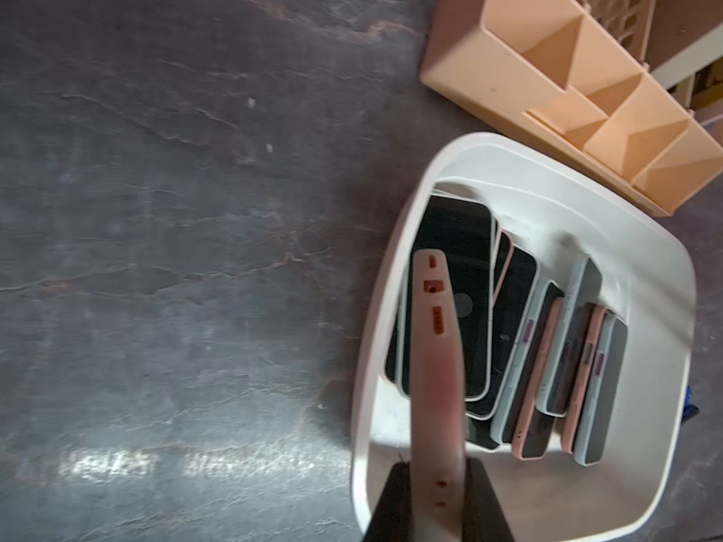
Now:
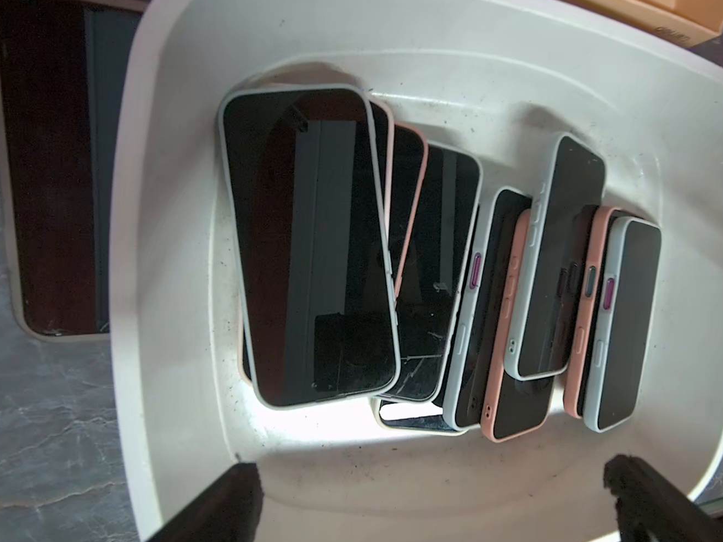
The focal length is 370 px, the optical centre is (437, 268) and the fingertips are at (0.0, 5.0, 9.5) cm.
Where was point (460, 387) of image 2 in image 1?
[508, 412]
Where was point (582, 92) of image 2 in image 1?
[596, 232]
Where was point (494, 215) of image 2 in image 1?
[545, 297]
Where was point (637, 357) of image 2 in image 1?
[607, 416]
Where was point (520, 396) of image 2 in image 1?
[532, 432]
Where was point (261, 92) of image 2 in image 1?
[438, 195]
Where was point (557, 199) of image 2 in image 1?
[580, 295]
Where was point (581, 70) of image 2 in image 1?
[602, 221]
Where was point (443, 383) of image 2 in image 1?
[497, 407]
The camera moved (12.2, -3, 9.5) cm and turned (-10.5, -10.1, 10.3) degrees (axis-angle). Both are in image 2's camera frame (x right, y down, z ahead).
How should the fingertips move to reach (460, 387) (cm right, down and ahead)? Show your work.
In image 1: (508, 412)
Lens distortion: small
Corrected for the turn = (508, 412) rotated by (10.5, 10.1, -10.3) degrees = (592, 324)
Parallax in x = 592 - 460 = 132 px
Pixels from centre = 592 - 437 = 155 px
Depth = (focal length × move right - pixels from centre × move ahead) / parallax = (370 × 12.2 - 155 × 9.5) / 132 = (4514 - 1472.5) / 132 = 3041.5 / 132 = 23.0 cm
Right of the camera ≈ 1.4 cm
Down from the camera ≈ 7.0 cm
From the fingertips = (right, down, depth) - fingertips = (1.4, 7.0, 23.0) - (0.0, 5.0, 9.5) = (1.4, 2.0, 13.5) cm
Would closing now pinch that exact spot? no
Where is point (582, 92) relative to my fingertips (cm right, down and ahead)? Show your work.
In image 1: (596, 232)
Lens distortion: small
Corrected for the turn = (596, 232) rotated by (10.5, 10.1, -10.3) degrees = (673, 115)
Parallax in x = 673 - 582 = 91 px
Pixels from centre = 673 - 437 = 236 px
Depth = (focal length × move right - pixels from centre × move ahead) / parallax = (370 × 12.2 - 236 × 9.5) / 91 = (4514 - 2242) / 91 = 2272 / 91 = 25.0 cm
Right of the camera ≈ 9.8 cm
Down from the camera ≈ -11.1 cm
From the fingertips = (right, down, depth) - fingertips = (9.8, -11.1, 25.0) - (0.0, 5.0, 9.5) = (9.8, -16.1, 15.5) cm
Would closing now pinch that exact spot? no
